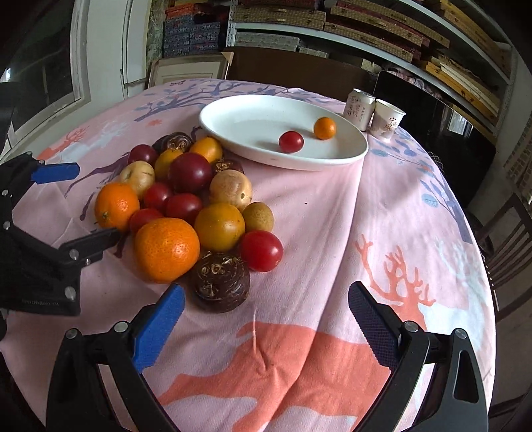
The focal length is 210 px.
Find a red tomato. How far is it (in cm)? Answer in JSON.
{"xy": [261, 249], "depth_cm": 13.8}
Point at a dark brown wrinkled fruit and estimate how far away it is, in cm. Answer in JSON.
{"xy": [220, 276], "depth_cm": 12.0}
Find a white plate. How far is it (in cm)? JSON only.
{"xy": [248, 123], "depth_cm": 30.7}
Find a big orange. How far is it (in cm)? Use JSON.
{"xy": [167, 243], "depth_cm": 10.9}
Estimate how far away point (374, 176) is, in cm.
26.0
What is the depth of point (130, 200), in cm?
13.9
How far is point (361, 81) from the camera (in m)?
0.840
